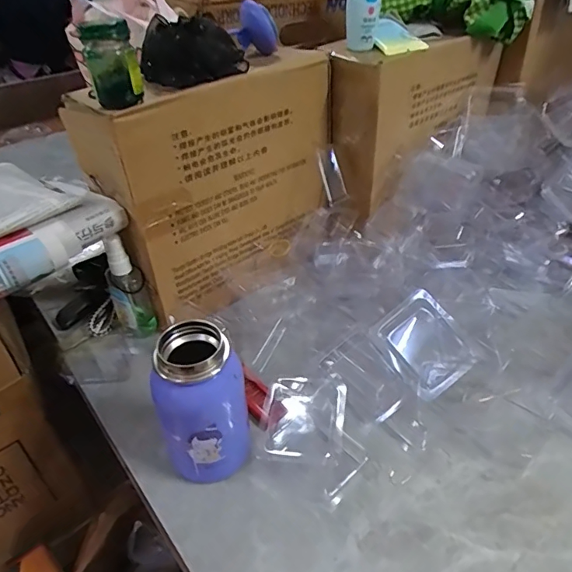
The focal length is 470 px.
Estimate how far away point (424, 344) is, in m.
0.46
